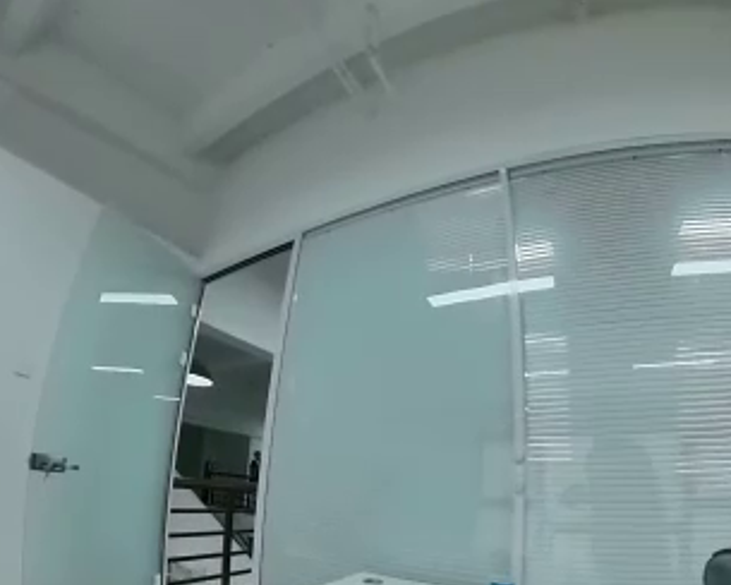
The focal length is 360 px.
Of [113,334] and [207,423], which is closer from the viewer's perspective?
[113,334]

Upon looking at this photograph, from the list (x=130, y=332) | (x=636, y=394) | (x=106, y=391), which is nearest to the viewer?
(x=636, y=394)

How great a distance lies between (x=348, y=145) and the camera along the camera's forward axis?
2236 millimetres

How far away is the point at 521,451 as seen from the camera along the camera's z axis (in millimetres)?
937

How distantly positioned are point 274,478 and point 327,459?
30.1cm

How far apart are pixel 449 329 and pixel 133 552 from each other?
6.717 ft

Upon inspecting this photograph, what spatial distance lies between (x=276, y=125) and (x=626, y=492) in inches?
121.85

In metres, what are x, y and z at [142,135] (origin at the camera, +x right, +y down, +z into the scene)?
(-1.549, -1.191, 2.465)

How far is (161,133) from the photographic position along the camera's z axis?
2.607 meters

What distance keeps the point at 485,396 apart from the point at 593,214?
0.788 metres

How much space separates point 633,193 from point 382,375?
1.174m

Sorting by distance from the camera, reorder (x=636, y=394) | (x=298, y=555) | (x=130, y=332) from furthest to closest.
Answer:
(x=130, y=332) > (x=298, y=555) > (x=636, y=394)

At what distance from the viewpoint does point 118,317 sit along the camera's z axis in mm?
1890

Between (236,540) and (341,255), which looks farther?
(236,540)

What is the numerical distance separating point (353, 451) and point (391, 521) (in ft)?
1.001

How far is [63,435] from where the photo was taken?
1426 millimetres

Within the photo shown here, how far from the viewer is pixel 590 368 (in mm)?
968

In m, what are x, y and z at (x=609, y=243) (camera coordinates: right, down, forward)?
(0.828, -0.218, 1.140)

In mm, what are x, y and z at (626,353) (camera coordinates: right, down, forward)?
(787, 137, 933)

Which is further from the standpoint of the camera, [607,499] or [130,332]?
[130,332]

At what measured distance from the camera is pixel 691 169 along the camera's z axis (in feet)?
3.659

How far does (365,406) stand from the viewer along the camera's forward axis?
1.318 m

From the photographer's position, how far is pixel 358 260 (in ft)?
5.654
